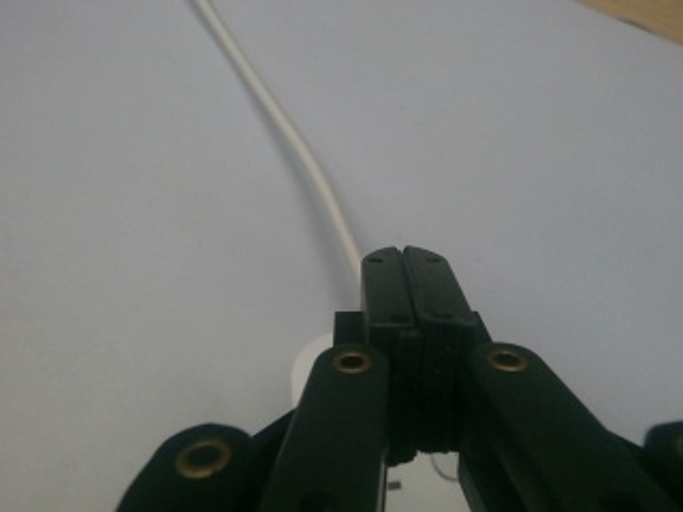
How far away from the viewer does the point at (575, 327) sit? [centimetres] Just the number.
19.8

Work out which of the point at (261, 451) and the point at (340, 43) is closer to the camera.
point at (261, 451)

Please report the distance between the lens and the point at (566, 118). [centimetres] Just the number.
25.6

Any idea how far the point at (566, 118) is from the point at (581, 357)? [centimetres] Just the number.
13.9

